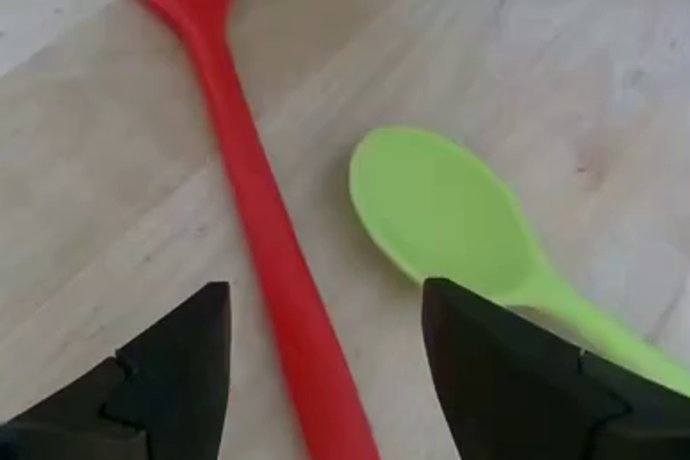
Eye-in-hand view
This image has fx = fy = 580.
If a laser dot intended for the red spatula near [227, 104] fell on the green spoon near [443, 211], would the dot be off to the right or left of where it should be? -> Right.
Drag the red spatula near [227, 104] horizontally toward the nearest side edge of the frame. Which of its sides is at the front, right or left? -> Left.
